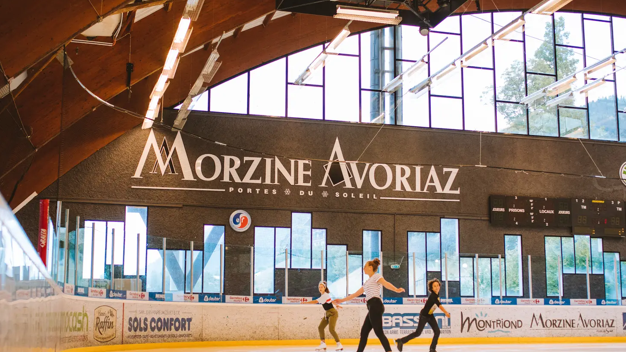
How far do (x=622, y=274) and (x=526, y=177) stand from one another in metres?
4.42

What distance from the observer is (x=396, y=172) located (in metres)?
21.2

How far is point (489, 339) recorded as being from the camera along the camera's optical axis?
18.0 m

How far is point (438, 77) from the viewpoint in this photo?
19.3 metres

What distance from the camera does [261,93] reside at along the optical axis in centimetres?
2087

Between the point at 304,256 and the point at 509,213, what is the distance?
730 centimetres

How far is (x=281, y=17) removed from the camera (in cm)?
2090

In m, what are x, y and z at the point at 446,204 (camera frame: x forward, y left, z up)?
(21.31, -4.32, -0.94)

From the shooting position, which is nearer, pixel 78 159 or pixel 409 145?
pixel 78 159

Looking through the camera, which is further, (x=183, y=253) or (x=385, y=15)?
(x=183, y=253)

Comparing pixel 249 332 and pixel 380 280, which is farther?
pixel 249 332

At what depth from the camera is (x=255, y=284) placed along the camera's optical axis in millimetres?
16841

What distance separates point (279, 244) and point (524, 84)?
10573 mm

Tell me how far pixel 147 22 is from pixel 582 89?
12.5 m

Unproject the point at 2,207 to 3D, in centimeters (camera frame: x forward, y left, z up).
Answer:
(290, 135, -14)

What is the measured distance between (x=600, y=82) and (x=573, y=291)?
613 centimetres

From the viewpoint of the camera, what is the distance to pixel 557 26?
2410cm

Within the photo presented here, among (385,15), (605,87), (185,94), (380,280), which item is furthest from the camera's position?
(605,87)

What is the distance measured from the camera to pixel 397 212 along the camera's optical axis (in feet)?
68.5

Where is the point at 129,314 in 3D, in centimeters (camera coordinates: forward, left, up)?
(1507, 417, -316)

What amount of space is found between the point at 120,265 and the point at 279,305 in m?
4.21

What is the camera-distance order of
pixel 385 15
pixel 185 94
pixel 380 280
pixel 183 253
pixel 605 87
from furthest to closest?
1. pixel 605 87
2. pixel 185 94
3. pixel 183 253
4. pixel 385 15
5. pixel 380 280

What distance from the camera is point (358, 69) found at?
2196 centimetres
